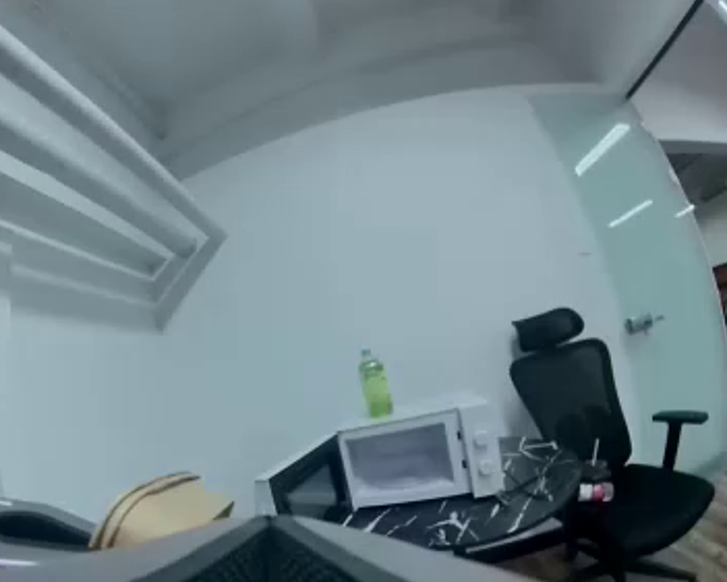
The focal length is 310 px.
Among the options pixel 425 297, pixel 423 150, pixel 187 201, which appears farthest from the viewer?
pixel 423 150

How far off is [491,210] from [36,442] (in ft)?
7.29

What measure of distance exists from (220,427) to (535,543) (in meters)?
1.41

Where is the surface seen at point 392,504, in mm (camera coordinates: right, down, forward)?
(112, 591, 773)

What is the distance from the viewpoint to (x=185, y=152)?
1861 mm

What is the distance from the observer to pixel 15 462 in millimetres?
461

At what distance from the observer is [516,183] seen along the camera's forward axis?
1.71 meters

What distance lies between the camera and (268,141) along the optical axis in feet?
6.00

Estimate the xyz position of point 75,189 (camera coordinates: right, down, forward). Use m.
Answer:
(-1.011, -0.443, 0.847)

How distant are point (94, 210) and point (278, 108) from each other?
4.249 ft

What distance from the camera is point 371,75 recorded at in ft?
6.36

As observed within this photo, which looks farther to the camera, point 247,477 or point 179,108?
point 179,108

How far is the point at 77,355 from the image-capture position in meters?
0.91

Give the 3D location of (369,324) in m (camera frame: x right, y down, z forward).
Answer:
(0.032, 0.155, 1.508)

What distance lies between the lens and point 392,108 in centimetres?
182.7

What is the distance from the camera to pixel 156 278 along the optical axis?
1564 millimetres

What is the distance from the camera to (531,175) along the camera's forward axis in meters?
1.72

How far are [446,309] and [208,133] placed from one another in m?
1.85

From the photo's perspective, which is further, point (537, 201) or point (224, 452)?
point (537, 201)

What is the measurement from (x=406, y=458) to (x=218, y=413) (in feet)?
3.20

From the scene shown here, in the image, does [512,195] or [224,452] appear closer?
[224,452]

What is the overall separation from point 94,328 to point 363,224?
139.1 cm

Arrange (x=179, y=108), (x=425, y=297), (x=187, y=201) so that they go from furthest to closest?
(x=179, y=108), (x=425, y=297), (x=187, y=201)
